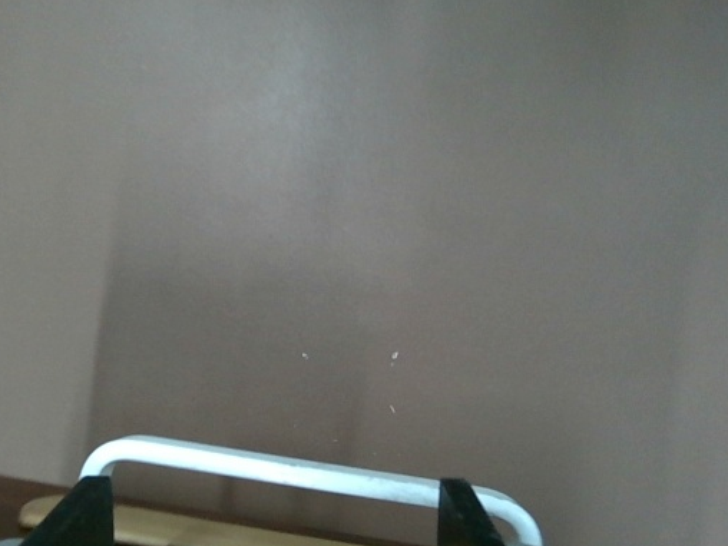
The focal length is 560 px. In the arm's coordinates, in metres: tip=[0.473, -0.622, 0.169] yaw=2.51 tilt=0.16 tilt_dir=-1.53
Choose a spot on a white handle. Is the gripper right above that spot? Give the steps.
White handle: at (294, 472)
Where the gripper would land: (322, 408)
Gap right in the picture ≈ -0.004 m
Gap up in the picture ≈ -0.009 m
Picture right, in the arm's axes = (cos(yaw), sin(yaw)) = (cos(2.51), sin(2.51)) = (-0.807, 0.590)
Picture up, in the arm's axes = (-sin(yaw), cos(yaw)) = (-0.590, -0.807)
Move = gap right × picture right + gap up × picture up = -0.004 × (-0.807, 0.590) + (-0.009) × (-0.590, -0.807) = (0.009, 0.005) m
Goal = tip + move = (0.473, -0.622) + (0.009, 0.005) = (0.482, -0.617) m
Length of the move = √(0.009² + 0.005²) = 0.010 m
Lined up (within 0.02 m)? 0.010 < 0.02, so yes
